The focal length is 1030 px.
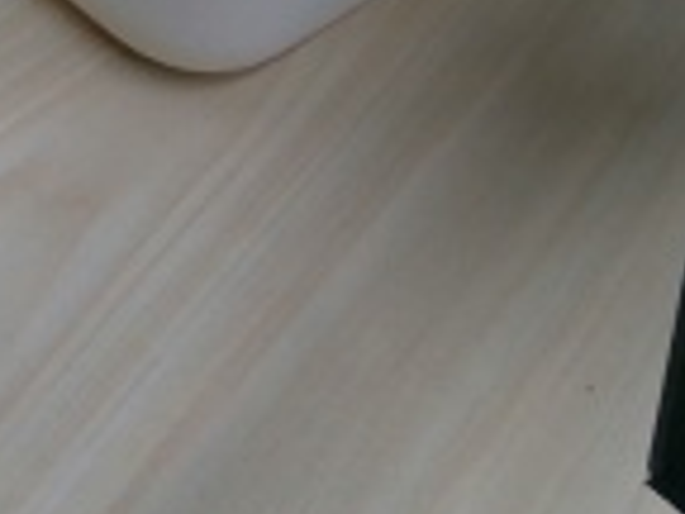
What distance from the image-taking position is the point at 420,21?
11.94 inches

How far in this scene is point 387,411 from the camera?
227 millimetres

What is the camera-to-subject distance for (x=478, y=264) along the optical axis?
26.0cm

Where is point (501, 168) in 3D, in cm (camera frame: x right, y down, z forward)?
(4.0, -2.3, 28.2)

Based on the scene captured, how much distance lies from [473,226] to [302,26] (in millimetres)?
65

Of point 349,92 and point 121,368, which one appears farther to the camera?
point 349,92

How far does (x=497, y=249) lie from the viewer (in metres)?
0.264

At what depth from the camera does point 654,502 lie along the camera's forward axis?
24.0 centimetres

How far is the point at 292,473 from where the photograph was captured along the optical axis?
0.210 m

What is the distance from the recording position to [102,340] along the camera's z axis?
20.9 cm

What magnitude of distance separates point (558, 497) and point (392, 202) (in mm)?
78

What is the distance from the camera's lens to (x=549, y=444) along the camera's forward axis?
0.238 meters

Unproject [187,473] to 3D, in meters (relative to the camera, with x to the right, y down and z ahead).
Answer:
(-0.031, 0.042, 0.201)

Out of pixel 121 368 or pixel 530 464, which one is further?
pixel 530 464

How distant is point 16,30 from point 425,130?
109mm

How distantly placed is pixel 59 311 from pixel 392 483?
7.7 centimetres

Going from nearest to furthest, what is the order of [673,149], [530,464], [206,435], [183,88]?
[206,435] < [530,464] < [183,88] < [673,149]

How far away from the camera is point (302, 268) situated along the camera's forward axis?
0.239 meters

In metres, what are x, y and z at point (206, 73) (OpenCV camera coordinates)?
(-0.035, -0.047, 0.262)

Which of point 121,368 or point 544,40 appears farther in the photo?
point 544,40

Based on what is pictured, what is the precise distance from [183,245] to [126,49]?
0.059m

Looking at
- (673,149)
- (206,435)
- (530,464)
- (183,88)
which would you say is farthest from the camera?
(673,149)

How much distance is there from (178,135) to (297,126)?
0.032 m
